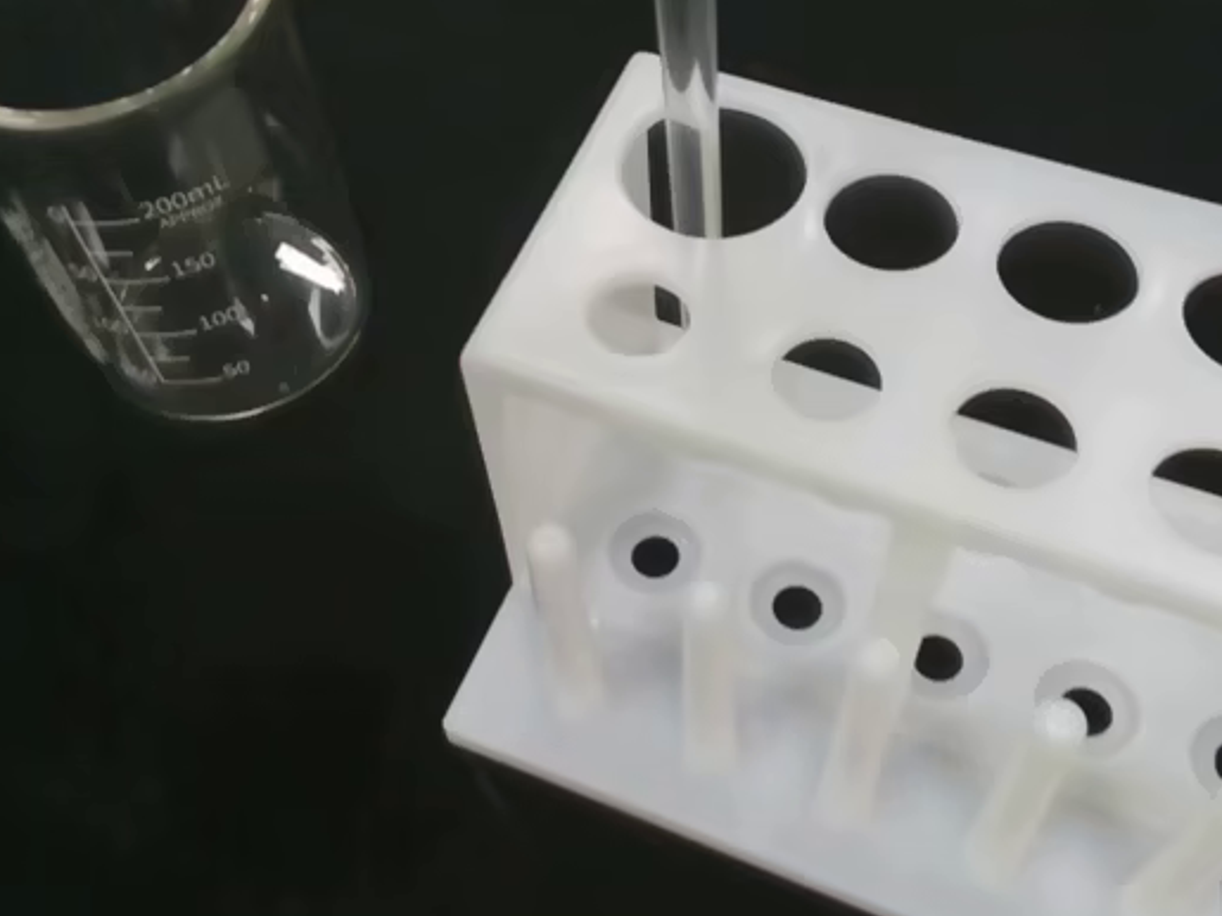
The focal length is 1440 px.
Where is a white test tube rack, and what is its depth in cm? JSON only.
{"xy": [807, 622], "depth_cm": 28.8}
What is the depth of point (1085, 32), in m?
0.375
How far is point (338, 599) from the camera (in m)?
0.295
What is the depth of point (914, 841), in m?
0.260
